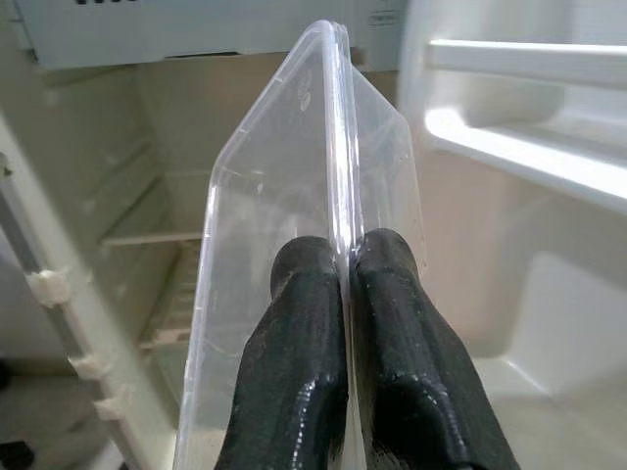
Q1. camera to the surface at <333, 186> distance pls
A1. 10.0 cm

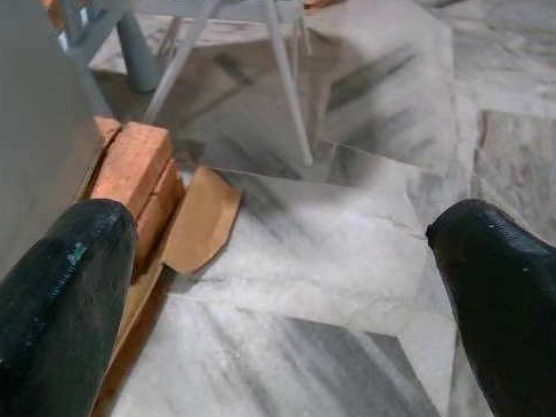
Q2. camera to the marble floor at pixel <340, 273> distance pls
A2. 91.1 cm

